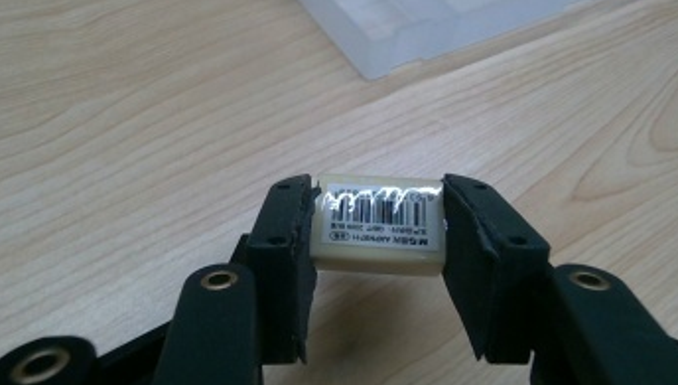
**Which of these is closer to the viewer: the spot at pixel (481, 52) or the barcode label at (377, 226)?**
the barcode label at (377, 226)

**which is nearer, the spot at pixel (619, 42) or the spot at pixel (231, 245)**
the spot at pixel (231, 245)

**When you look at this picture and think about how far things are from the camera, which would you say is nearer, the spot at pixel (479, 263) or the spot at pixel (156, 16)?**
the spot at pixel (479, 263)

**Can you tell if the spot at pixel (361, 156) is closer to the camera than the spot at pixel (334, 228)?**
nope

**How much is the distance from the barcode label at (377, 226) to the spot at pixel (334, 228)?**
0.9 cm

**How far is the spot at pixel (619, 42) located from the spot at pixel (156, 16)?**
21.7 cm

